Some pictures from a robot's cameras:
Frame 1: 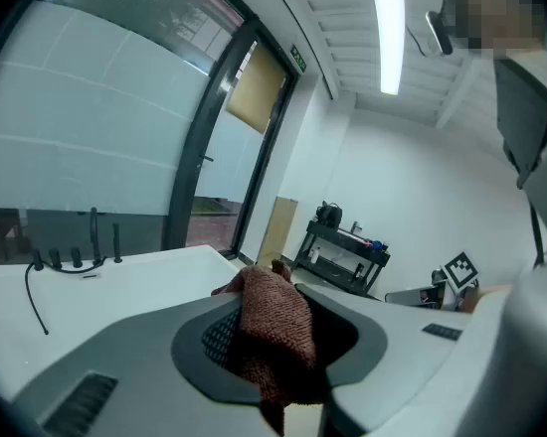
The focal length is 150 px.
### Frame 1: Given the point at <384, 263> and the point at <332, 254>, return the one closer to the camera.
point at <384, 263>

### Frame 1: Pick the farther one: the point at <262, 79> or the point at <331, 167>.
point at <331, 167>

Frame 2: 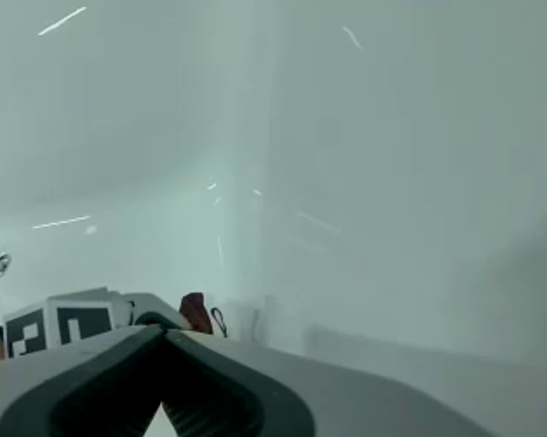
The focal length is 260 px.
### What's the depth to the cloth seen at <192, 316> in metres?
0.30

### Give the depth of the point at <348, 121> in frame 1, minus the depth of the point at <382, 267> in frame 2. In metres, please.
1.54

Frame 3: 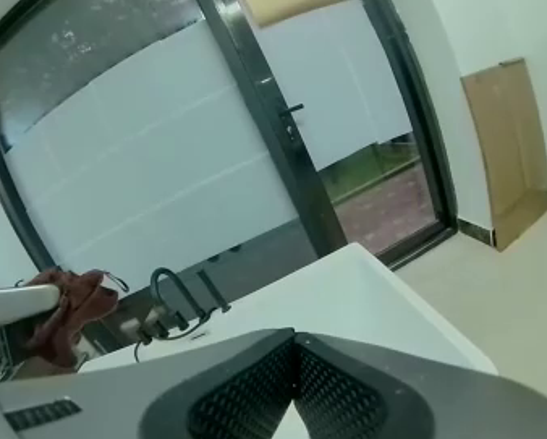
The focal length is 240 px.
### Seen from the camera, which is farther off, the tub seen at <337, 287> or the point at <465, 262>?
point at <465, 262>

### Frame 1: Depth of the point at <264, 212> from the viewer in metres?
1.73

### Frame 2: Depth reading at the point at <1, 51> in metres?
0.19

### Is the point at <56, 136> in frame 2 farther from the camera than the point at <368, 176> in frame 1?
No

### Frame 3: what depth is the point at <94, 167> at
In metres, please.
1.18

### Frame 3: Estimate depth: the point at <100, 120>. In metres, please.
1.11

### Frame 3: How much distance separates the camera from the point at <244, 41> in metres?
1.01

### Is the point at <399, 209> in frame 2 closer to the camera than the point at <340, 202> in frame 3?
Yes

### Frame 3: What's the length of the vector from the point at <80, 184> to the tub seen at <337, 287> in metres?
1.44

